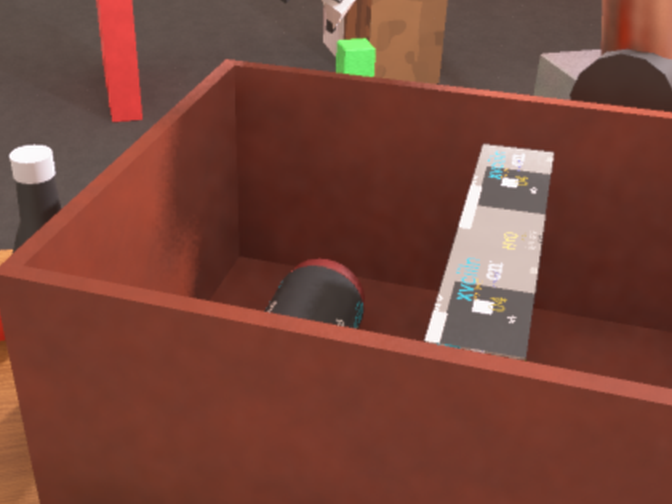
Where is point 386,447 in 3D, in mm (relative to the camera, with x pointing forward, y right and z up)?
(513, 29, -114)

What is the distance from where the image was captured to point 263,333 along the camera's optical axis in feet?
1.619

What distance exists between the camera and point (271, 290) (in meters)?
0.903

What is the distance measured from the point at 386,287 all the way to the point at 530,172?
247mm

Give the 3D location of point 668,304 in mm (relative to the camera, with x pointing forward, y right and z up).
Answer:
(854, 317, -51)

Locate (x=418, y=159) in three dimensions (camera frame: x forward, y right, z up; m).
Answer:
(0.843, 0.078, 0.088)

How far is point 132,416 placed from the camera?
0.558m

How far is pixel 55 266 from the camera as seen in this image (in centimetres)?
57.2

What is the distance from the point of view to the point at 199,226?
0.821 m

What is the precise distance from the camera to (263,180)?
89.9 cm

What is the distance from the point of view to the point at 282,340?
0.492 metres

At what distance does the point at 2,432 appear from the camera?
28.21 inches

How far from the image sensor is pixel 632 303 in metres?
0.863
